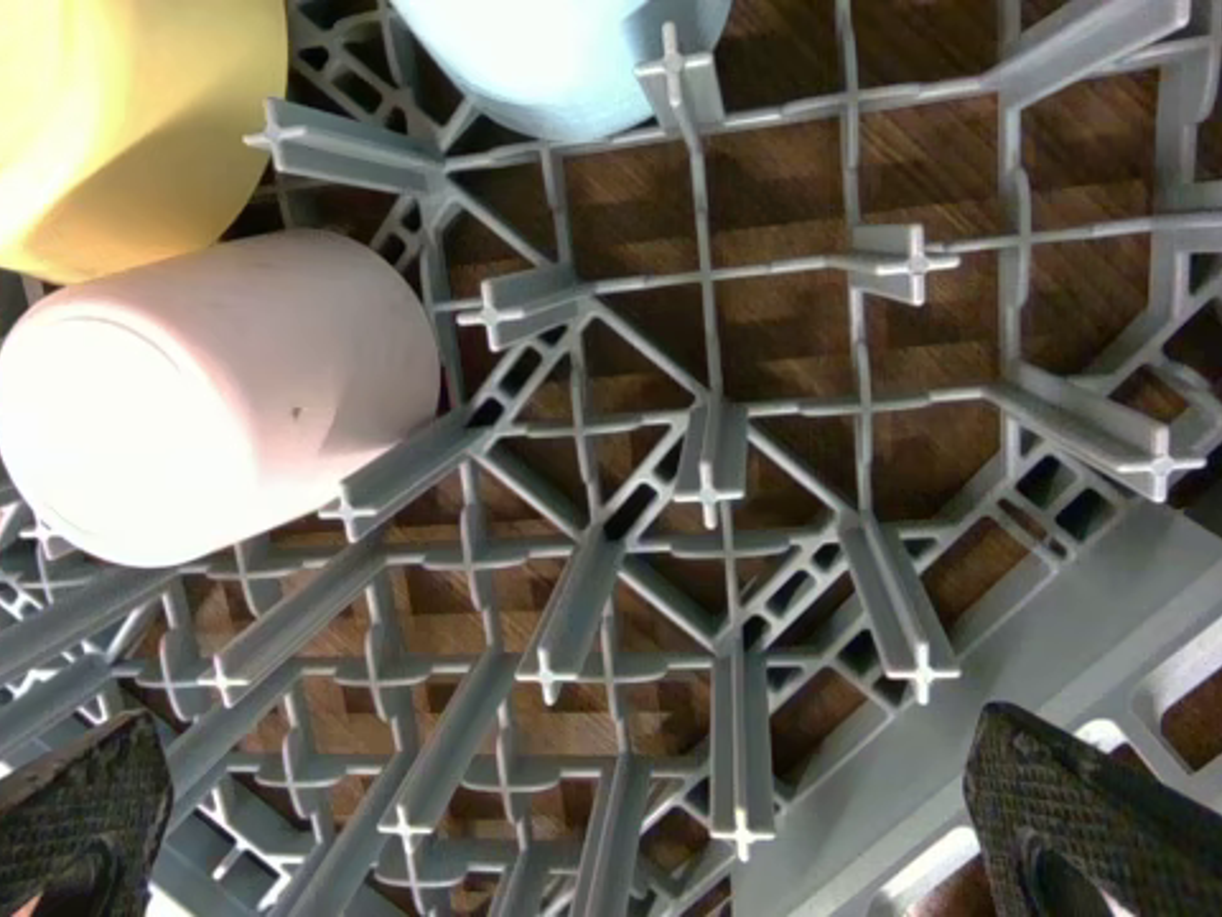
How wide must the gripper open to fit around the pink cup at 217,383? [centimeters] 6.0 centimetres.
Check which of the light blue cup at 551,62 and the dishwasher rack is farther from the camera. The dishwasher rack.
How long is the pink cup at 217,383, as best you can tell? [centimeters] 10.2 centimetres.
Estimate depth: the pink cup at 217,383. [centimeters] 15.2 centimetres.
